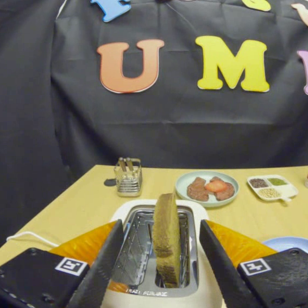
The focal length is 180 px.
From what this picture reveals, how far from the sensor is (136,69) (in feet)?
2.376

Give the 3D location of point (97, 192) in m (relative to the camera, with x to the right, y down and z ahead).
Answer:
(-0.186, 0.143, 0.534)

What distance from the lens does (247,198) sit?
46.5cm

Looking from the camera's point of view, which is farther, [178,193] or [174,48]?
[174,48]

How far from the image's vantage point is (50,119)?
776 millimetres

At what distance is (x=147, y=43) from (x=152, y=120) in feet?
1.447

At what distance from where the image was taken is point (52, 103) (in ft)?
2.534

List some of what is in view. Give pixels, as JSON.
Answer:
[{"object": "toaster", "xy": [159, 300]}]

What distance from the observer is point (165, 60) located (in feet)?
2.280

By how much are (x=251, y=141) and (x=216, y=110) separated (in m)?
0.248

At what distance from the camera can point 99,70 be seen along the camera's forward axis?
0.748 m

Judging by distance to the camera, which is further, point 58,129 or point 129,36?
point 58,129

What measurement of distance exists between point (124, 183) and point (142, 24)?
851 mm

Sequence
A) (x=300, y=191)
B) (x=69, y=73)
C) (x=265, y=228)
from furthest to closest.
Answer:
(x=69, y=73)
(x=300, y=191)
(x=265, y=228)

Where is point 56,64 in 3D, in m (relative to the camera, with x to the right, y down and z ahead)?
(-0.530, -0.528, 0.696)

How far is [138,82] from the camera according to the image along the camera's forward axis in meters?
0.742

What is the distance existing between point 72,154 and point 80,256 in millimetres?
907

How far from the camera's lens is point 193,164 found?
2.707 feet
